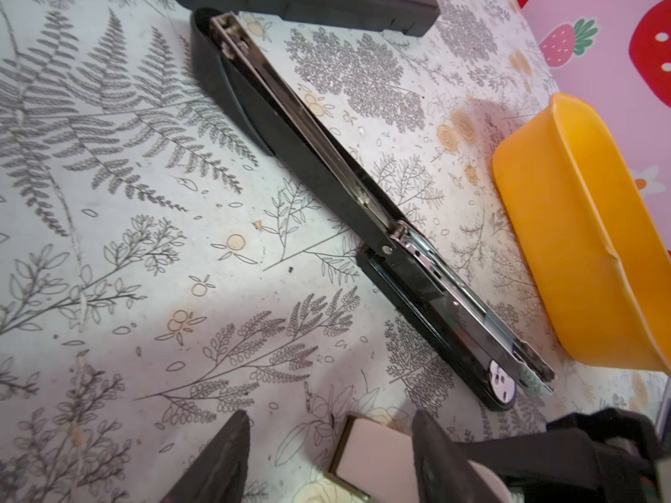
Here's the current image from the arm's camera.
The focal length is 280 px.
Depth comparison between the spot at pixel column 470, row 25 and the black stapler seen at column 334, row 166: which is farther? The spot at pixel column 470, row 25 sits farther back.
How far is the yellow tray seen at column 595, row 243 to the black stapler seen at column 334, row 166, in cm? Roughly is fine. I get 22 cm.
Tell me the distance from the viewpoint to the yellow tray seen at column 595, row 243. Use cm. Roughly is fine. The depth is 22 cm.
Which is the more faraway one, the spot at pixel column 113, row 212 or the spot at pixel column 206, row 78? The spot at pixel column 206, row 78 is the farther one.
Estimate the true distance between the spot at pixel column 470, row 25 and the spot at pixel column 113, row 212. Use cm. Roughly is fine. Around 46 cm.
